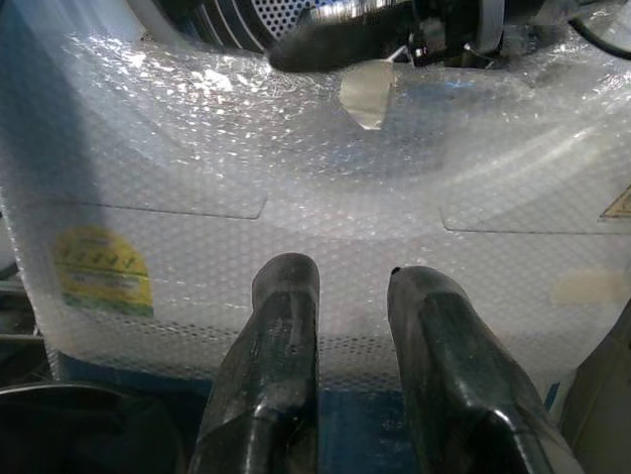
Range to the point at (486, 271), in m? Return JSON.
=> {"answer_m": 0.328}
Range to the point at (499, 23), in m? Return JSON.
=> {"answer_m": 0.217}
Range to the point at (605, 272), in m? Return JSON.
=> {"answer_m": 0.346}
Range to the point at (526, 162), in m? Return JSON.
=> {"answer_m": 0.298}
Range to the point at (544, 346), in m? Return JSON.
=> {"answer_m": 0.379}
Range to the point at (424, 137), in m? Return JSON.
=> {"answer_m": 0.291}
